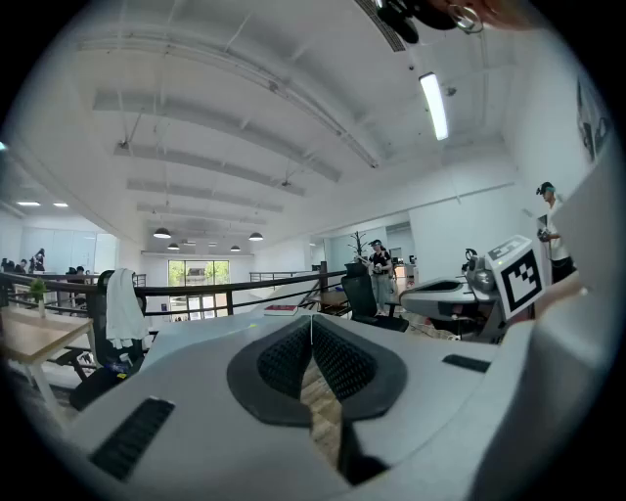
**camera-to-spot at pixel (271, 203) minus camera-to-spot at pixel (332, 226)? Answer in feet. Return JSON.**
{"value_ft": 3.5}

**Tell me the distance between the spot at pixel (332, 226) and the spot at pixel (279, 192). Answer in feet. Return JSON.**
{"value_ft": 7.2}

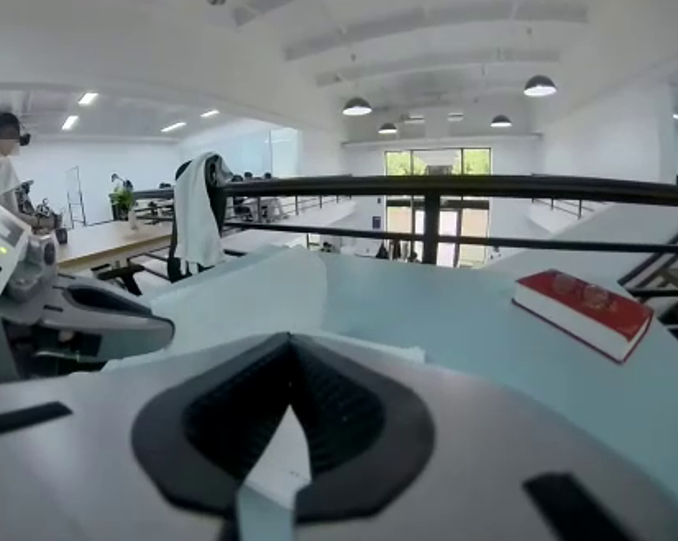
**camera-to-spot at pixel (77, 148) minus camera-to-spot at pixel (296, 189)? Answer in feet. Return JSON.**
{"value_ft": 7.1}

**Tell me the distance between the spot at pixel (243, 159) and the spot at pixel (77, 148). Answer in feet. Return JSON.**
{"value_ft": 12.9}

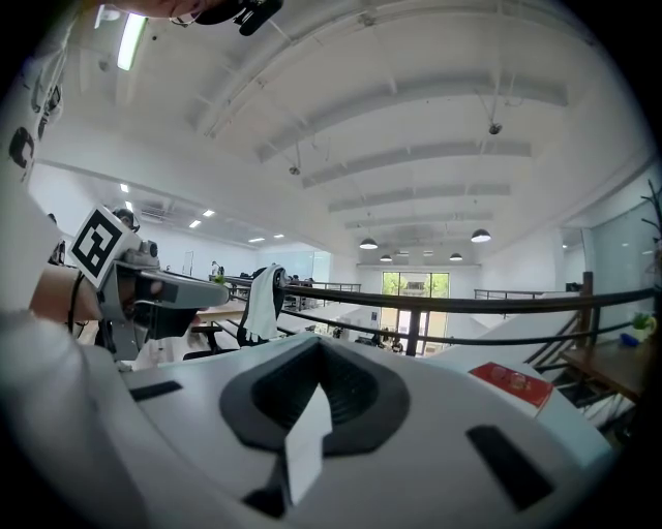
**camera-to-spot at pixel (274, 152) minus camera-to-spot at pixel (353, 124)? Answer in feet. Return JSON.**
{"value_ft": 1.6}

**Tell me the distance between the spot at pixel (383, 278) and the spot at pixel (274, 152). Answer in feet. Return JSON.**
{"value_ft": 18.5}

